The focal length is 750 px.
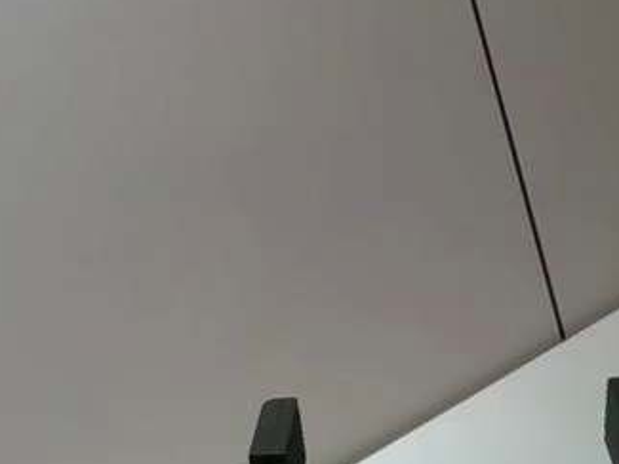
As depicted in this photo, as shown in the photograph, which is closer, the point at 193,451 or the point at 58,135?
the point at 58,135

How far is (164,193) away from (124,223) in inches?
1.16

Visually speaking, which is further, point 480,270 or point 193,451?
point 480,270

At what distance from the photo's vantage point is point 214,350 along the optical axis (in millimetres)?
514

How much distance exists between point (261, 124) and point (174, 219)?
0.08m

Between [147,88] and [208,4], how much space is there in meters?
0.06

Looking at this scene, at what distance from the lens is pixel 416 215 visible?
0.54 meters

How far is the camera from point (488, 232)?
563 millimetres

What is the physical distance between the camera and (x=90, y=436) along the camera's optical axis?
500mm

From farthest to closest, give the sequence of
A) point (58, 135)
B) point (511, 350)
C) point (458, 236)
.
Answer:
point (511, 350) > point (458, 236) > point (58, 135)

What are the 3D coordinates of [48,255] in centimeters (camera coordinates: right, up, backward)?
(-15.0, -1.2, -46.7)

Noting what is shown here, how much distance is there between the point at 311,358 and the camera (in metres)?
0.54

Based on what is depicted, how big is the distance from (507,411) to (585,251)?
0.485 ft

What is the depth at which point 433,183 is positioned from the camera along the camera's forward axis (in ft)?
1.77

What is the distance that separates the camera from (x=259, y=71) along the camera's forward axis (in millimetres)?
481

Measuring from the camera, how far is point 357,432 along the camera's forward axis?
1.848 feet

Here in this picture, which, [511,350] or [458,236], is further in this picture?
[511,350]

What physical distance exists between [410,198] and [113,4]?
0.767ft

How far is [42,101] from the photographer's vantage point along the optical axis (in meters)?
0.45

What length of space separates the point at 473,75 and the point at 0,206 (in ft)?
1.04

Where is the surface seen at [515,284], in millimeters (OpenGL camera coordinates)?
(162, -41, -582)

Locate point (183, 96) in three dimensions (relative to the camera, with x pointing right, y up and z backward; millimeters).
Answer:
(-76, 84, -469)

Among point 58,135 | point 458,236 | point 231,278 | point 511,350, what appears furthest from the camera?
point 511,350
